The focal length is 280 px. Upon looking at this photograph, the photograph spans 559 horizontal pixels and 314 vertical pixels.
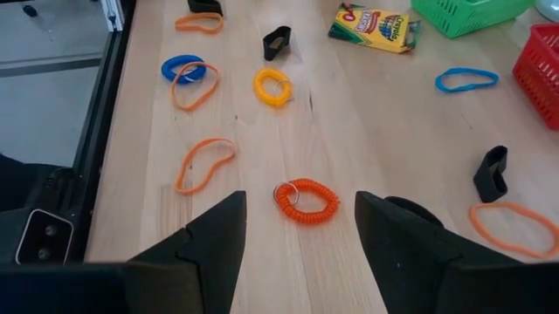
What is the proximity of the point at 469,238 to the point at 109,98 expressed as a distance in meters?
0.411

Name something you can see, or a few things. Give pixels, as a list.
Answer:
- orange coiled band (306, 202)

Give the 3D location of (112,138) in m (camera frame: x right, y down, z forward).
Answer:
(-0.185, -0.020, 0.314)

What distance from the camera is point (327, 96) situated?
1.097ft

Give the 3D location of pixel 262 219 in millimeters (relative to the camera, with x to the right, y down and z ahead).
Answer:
(-15, 58, 260)

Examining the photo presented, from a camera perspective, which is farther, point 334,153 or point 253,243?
point 334,153

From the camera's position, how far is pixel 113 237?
0.839 feet

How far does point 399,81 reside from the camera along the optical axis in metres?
0.344

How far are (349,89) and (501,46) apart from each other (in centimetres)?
22.2

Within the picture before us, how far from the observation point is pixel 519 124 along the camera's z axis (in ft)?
1.006

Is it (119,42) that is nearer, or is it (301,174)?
(301,174)

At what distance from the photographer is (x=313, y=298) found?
8.84 inches

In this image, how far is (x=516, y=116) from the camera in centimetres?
31.2

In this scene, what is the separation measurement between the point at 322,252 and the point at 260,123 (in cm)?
15.2

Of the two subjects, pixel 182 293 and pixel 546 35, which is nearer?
pixel 182 293

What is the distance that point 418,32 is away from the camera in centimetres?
39.1

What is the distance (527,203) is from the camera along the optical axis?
260 millimetres

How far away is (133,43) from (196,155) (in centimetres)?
22.3
